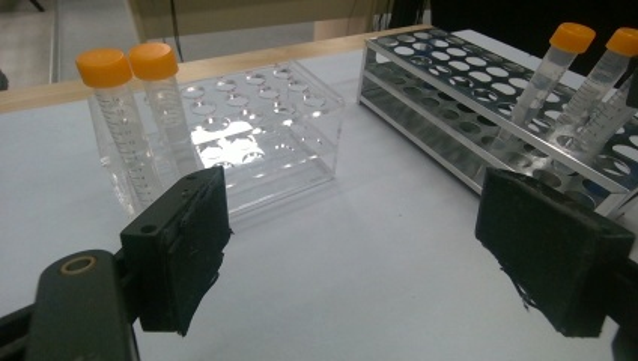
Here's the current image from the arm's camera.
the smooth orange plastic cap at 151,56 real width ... 20 mm
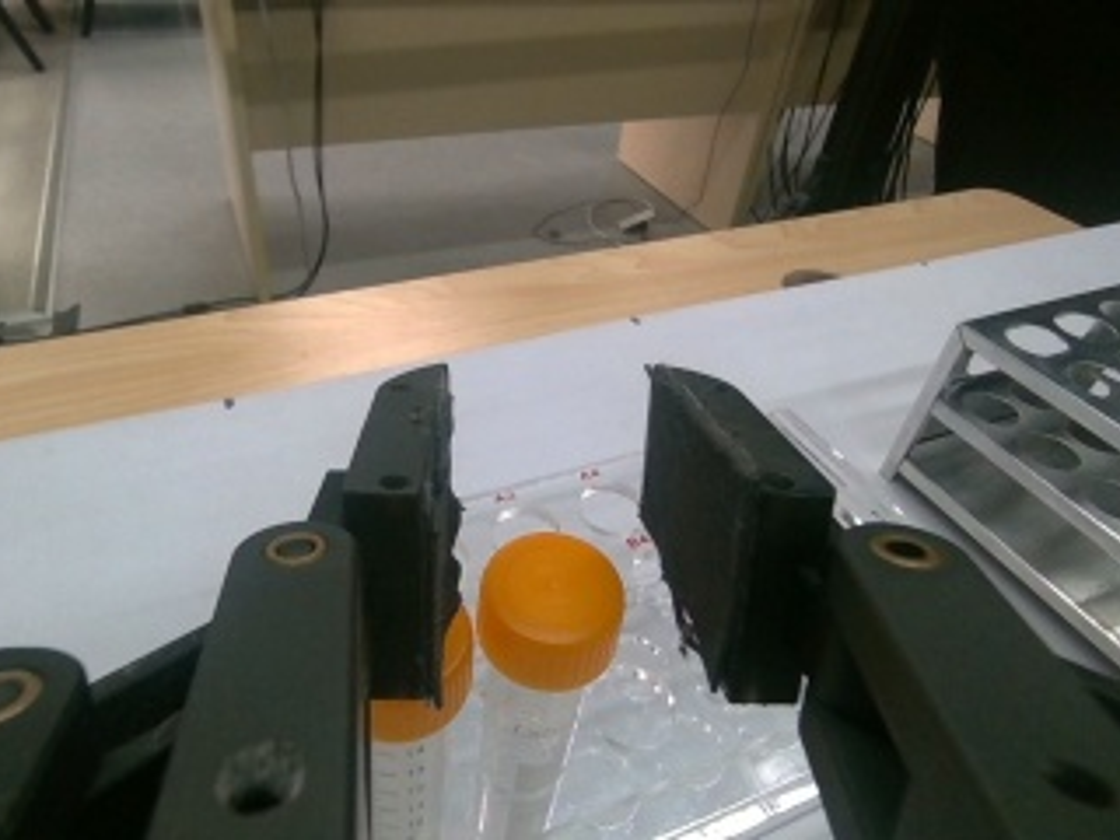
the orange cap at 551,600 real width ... 19 mm
